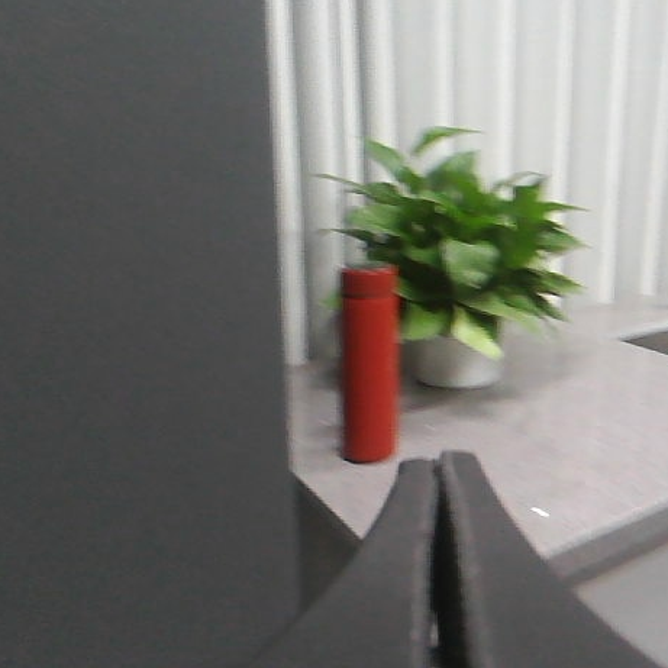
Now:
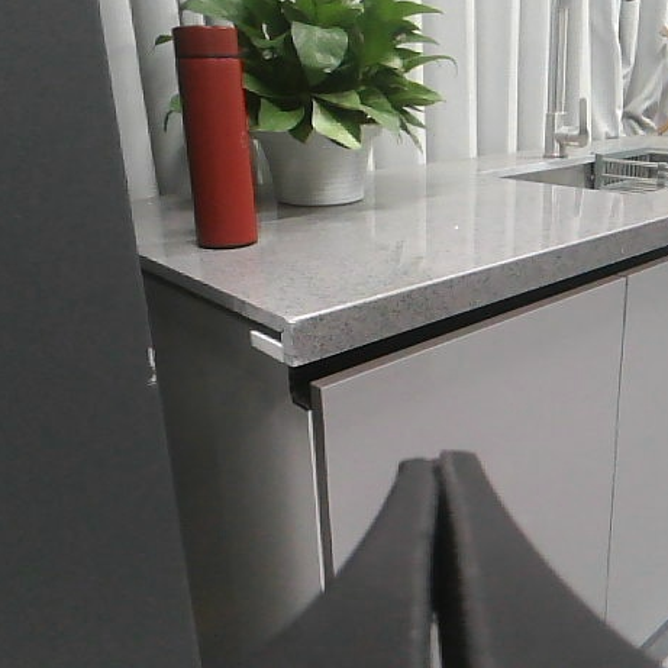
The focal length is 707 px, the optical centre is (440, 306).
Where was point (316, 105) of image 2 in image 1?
[460, 310]
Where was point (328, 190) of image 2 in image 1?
[464, 374]
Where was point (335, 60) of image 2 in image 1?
[481, 274]
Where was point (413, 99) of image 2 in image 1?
[550, 288]
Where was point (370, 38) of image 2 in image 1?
[513, 245]
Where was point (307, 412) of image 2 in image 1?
out of view
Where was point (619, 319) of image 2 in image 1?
out of view
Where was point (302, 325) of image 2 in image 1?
hidden
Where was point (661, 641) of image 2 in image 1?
out of view
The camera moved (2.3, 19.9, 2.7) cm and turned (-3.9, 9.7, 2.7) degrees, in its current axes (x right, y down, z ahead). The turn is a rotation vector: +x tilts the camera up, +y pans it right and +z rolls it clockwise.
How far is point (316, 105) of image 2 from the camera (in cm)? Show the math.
Match in image 1: (460, 310)
Lens distortion: small
With the camera's turn undone = (460, 310) rotated by (3.9, -9.7, -2.7) degrees = (339, 263)
Parallax in y = 263 − 105 = 158 px
Pixels from centre = 263 − 306 = -43 px
Depth = (focal length × move down − pixels from centre × move ahead) / parallax = (707 × 19.9 − (-43) × 2.7) / 158 = (14069.3 − (-116.1)) / 158 = 14185.4 / 158 = 89.8 cm
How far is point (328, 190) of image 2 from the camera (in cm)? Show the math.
Match in image 1: (464, 374)
Lens distortion: small
With the camera's turn undone = (464, 374) rotated by (3.9, -9.7, -2.7) degrees = (346, 328)
Parallax in y = 328 − 190 = 138 px
Pixels from centre = 328 − 306 = 22 px
Depth = (focal length × move down − pixels from centre × move ahead) / parallax = (707 × 19.9 − 22 × 2.7) / 138 = (14069.3 − 59.4) / 138 = 14009.9 / 138 = 101.5 cm
